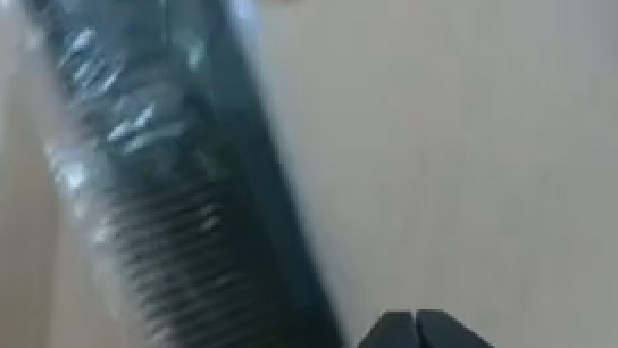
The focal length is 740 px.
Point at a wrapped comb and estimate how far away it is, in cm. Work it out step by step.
Position in the image: (144, 142)
Opposite edges: (46, 137), (250, 69)
Apparent size = sqrt((250 - 46)**2 + (137 - 69)**2) = 215 px
True size ~ 3.5 cm
Distance = focal length * true size / apparent size = 740 * 3.5 / 215 = 12.0 cm
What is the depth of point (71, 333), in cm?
11.7
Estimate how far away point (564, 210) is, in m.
0.14
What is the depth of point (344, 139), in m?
0.13
